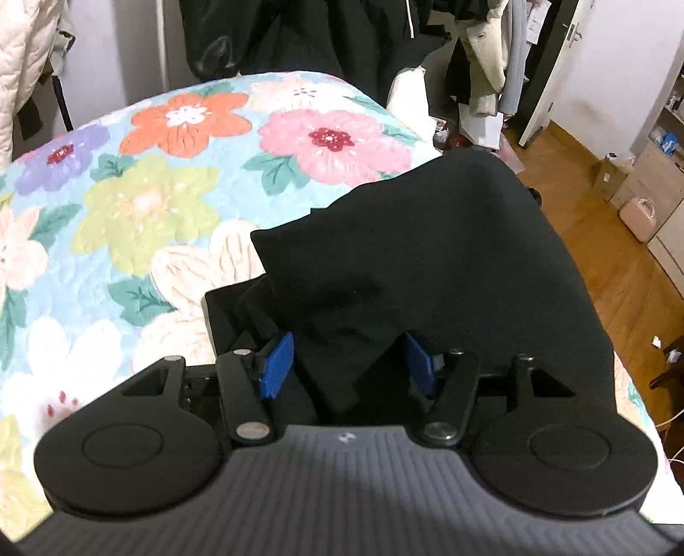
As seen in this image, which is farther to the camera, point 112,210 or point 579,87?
point 579,87

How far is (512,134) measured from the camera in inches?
70.23

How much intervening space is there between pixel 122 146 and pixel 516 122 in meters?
2.227

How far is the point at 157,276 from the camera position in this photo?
199 mm

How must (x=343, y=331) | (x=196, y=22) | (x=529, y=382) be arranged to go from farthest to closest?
1. (x=196, y=22)
2. (x=343, y=331)
3. (x=529, y=382)

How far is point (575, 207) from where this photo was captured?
4.768 feet

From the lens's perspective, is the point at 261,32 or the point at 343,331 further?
the point at 261,32

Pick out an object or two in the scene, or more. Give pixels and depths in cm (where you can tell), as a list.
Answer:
- flowered bed quilt [141,205]: 23.5 cm
- black garment [428,265]

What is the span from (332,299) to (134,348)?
13.5 cm

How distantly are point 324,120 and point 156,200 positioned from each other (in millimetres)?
210

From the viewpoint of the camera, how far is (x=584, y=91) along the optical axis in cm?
153.6

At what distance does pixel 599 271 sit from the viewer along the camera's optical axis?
3.872 feet

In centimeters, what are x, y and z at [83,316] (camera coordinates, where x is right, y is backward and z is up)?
(-18.8, -16.9, -3.2)

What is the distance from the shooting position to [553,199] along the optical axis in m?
1.430

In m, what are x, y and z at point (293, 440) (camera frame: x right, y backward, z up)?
(-0.011, -0.061, -0.036)

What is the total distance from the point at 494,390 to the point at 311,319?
9.0 centimetres

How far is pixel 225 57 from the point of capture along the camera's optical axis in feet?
1.880

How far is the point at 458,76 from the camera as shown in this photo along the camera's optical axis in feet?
3.456
